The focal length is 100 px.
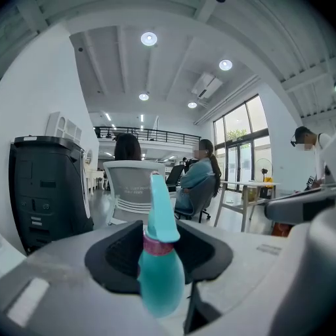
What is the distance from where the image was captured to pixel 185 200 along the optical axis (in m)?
0.965

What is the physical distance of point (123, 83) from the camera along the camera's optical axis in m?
3.889

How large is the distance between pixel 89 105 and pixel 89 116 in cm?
319.2

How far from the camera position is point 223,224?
1422 millimetres

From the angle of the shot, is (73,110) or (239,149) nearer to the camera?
(73,110)

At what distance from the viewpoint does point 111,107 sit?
4.599 metres

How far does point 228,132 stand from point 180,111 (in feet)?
9.414

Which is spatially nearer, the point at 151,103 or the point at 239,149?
the point at 239,149

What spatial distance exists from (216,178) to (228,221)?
113.8cm

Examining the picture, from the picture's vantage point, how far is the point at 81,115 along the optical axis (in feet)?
6.473

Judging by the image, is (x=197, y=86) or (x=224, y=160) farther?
(x=224, y=160)

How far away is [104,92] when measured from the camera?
4.009 metres

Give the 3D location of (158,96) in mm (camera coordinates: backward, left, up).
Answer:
(-4865, 439, 4008)

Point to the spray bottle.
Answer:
(159,275)

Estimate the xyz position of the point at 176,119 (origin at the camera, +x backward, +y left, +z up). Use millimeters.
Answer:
(-5725, -583, 2933)

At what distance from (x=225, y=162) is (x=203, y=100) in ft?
11.284

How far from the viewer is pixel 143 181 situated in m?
0.578

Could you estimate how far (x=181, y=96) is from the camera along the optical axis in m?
4.677
